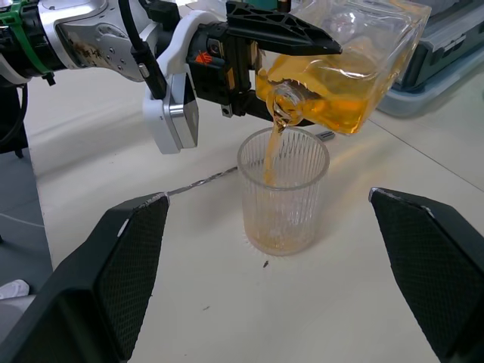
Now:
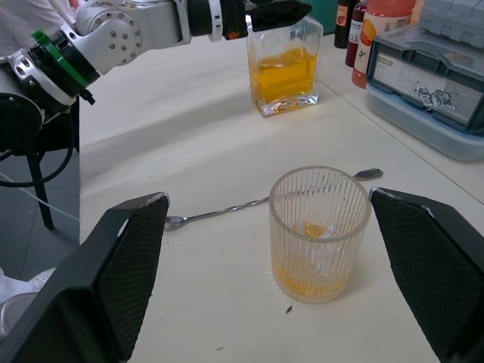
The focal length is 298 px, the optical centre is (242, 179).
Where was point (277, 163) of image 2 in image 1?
[237, 136]
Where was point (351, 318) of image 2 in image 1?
[322, 262]
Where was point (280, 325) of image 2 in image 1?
[259, 279]
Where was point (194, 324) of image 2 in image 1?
[178, 292]
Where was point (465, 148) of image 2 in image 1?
[402, 105]
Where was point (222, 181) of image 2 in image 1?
[186, 158]
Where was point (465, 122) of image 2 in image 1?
[400, 82]
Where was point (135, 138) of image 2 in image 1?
[89, 126]
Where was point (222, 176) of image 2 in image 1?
[185, 153]
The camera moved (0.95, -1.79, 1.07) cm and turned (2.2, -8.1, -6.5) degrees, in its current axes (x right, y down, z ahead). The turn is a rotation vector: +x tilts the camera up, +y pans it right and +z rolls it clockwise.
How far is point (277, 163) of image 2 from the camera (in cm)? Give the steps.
Same point in image 1: (237, 136)
Lens distortion: small
Without the rotation = (237, 136) rotated by (-2.2, 8.1, 6.5) degrees = (283, 149)
Shift in y = 149 - 163 = -14 px
Pixels from centre = 149 - 179 = -30 px
Depth = (focal length * move down - pixels from centre * move ahead) / shift = (298 * (-1.79) - (-30) * 1.07) / (-14) = (-533.42 - (-32.1)) / (-14) = -501.32 / (-14) = 35.8 cm
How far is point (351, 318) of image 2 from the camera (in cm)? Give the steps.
Same point in image 1: (322, 262)
Lens distortion: small
Without the rotation = (322, 262) rotated by (-2.2, 8.1, 6.5) degrees = (359, 290)
Shift in y = 290 - 318 = -28 px
Pixels from centre = 290 - 179 = 111 px
Depth = (focal length * move down - pixels from centre * move ahead) / shift = (298 * (-1.79) - 111 * 1.07) / (-28) = (-533.42 - 118.77) / (-28) = -652.19 / (-28) = 23.3 cm
